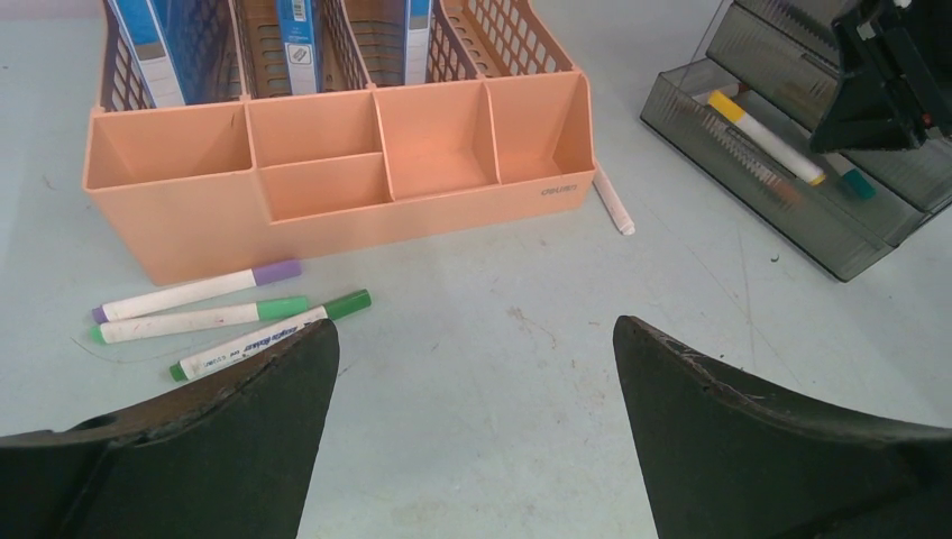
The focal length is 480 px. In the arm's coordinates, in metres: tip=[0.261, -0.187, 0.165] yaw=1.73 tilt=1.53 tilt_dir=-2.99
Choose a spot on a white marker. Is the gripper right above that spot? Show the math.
White marker: at (166, 325)
Spot straight below the gripper: (436, 469)
Offset right in the image ≈ -0.169 m
Offset up in the image ≈ 0.074 m
Image right, in the arm's axes = (cos(yaw), sin(yaw)) = (cos(1.73), sin(1.73)) = (-0.159, 0.987)
Image up, in the arm's axes = (-sin(yaw), cos(yaw)) = (-0.987, -0.159)
Move = offset right × image right + offset up × image up = -0.169 × (-0.159, 0.987) + 0.074 × (-0.987, -0.159) = (-0.046, -0.179) m
Goal = tip + move = (0.261, -0.187) + (-0.046, -0.179) = (0.215, -0.366) m
Distance to move = √((-0.046)² + (-0.179)²) = 0.185 m
Lined up (within 0.02 m)? 0.185 ≥ 0.02, so no
